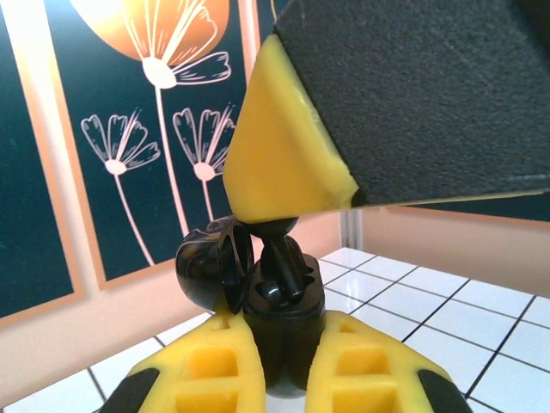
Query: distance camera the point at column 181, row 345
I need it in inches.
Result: It's 2.8 inches away.
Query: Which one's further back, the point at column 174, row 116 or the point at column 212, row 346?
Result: I think the point at column 174, row 116.
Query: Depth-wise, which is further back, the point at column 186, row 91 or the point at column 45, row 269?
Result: The point at column 186, row 91 is farther.
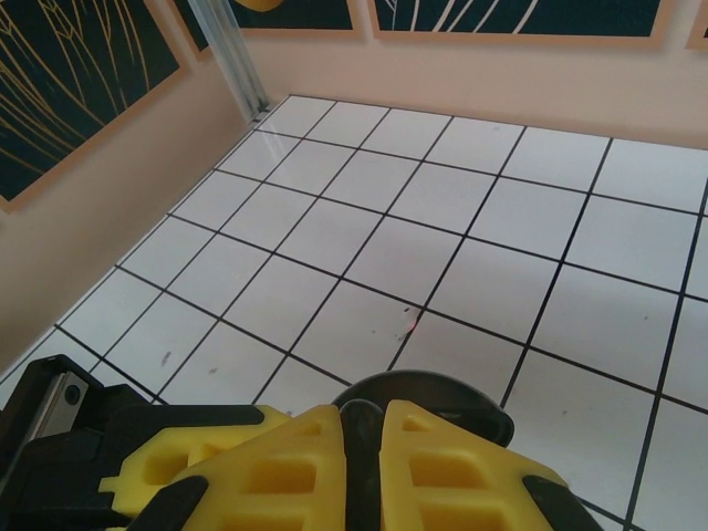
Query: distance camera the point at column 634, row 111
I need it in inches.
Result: It's 19.0 inches away.
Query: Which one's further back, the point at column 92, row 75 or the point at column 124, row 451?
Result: I think the point at column 92, row 75.
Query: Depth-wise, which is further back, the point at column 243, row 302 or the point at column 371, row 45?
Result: The point at column 371, row 45 is farther.
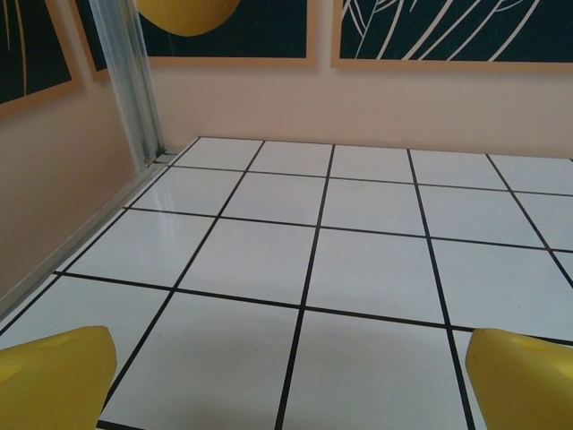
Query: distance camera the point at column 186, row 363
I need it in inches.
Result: It's 8.6 inches away.
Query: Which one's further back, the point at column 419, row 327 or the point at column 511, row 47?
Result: I think the point at column 511, row 47.
